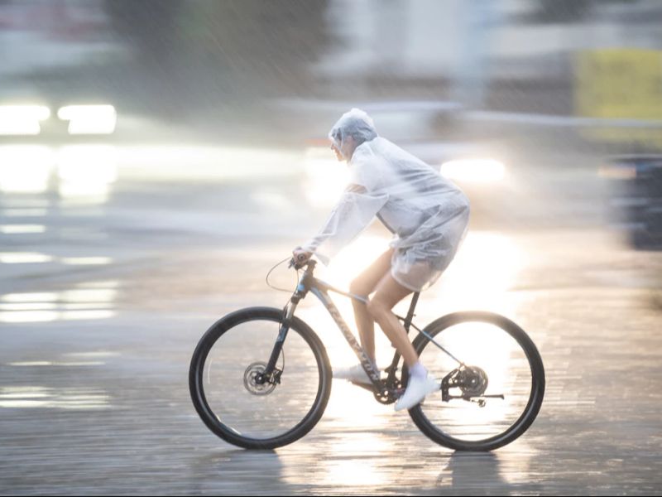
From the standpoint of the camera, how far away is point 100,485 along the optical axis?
11.6m

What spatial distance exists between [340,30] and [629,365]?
62.4m

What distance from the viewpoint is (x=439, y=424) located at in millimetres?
13005

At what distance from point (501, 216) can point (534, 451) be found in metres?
21.1

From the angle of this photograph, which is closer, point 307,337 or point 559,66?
point 307,337

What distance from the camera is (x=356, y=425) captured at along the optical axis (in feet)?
45.1

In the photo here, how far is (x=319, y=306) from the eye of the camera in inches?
819

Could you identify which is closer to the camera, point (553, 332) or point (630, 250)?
point (553, 332)

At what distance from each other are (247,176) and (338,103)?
30.2m

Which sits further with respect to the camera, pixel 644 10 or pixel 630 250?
pixel 644 10

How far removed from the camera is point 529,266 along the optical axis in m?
25.2

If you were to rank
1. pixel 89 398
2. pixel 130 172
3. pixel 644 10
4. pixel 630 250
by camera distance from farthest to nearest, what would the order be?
pixel 644 10 → pixel 130 172 → pixel 630 250 → pixel 89 398

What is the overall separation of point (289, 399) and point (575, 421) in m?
1.82

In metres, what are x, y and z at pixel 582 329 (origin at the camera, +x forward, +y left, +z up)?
(19.16, -1.91, -0.61)

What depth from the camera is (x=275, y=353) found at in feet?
42.4

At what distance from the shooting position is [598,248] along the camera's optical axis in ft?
91.0

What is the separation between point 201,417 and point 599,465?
2.08 m

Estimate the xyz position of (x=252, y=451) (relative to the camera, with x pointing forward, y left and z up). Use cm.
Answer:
(1288, 40, -103)

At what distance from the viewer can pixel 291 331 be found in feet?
42.2

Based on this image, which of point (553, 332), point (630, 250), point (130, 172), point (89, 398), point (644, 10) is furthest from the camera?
point (644, 10)

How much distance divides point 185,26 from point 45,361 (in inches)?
2435

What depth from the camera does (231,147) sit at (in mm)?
63453

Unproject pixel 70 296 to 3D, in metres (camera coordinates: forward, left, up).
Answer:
(22.03, 2.26, -0.41)
